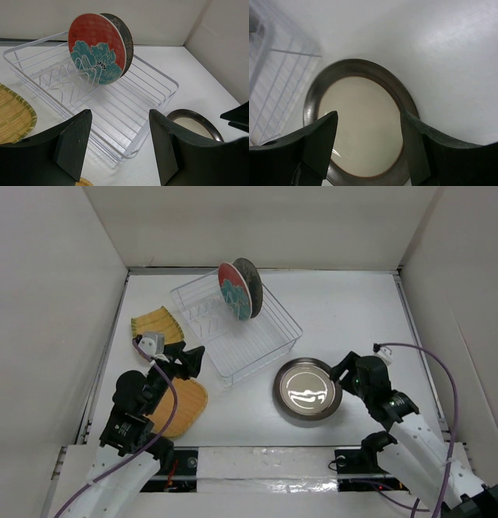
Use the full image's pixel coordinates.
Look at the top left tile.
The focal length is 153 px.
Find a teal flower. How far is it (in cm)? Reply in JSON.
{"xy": [96, 47], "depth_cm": 45.2}
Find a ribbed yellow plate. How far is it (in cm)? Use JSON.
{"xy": [13, 116], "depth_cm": 37.3}
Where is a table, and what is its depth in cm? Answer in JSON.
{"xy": [194, 73], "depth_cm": 77.5}
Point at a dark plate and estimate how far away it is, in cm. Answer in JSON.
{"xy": [125, 38], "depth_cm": 41.0}
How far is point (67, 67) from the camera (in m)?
0.55
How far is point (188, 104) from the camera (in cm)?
60.7
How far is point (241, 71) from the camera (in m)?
0.73
